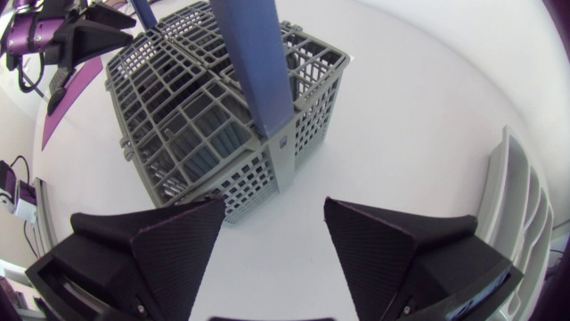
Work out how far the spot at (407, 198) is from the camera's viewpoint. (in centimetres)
~19 centimetres
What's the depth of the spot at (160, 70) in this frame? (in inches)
~5 inches
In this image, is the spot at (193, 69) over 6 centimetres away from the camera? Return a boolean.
true
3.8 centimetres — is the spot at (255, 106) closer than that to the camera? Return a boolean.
false
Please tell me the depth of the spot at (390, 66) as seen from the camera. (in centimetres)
~28 centimetres
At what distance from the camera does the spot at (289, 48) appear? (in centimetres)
~14 centimetres
